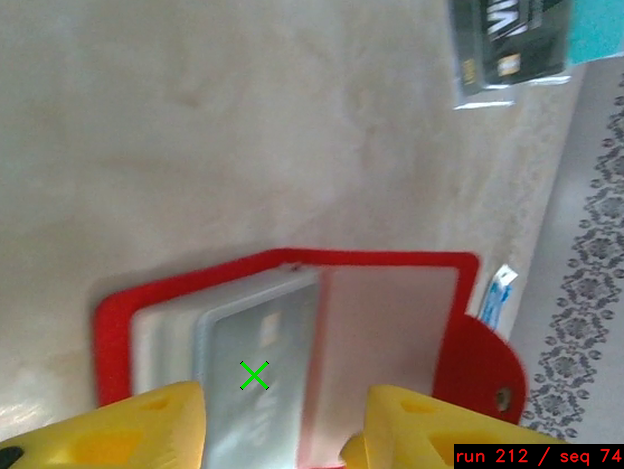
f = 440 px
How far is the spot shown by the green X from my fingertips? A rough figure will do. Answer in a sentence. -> The distance separating the spot shown by the green X from the fingertips is 57 millimeters.
